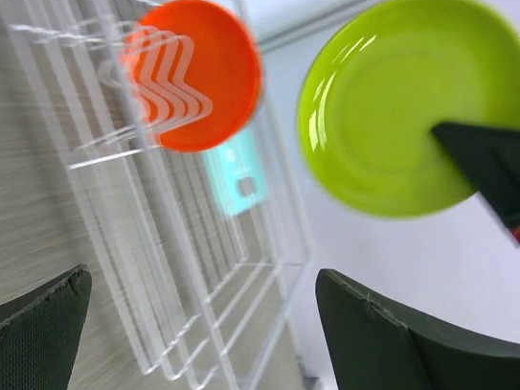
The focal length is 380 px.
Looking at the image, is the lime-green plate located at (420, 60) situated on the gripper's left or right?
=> Right.
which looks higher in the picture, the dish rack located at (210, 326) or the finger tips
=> The finger tips.
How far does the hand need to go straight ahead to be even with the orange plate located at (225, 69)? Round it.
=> About 28 cm.
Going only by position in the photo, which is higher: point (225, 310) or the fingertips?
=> The fingertips.
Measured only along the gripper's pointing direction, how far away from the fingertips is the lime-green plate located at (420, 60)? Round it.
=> About 16 cm.
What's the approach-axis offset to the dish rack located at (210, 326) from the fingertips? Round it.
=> About 3 cm.
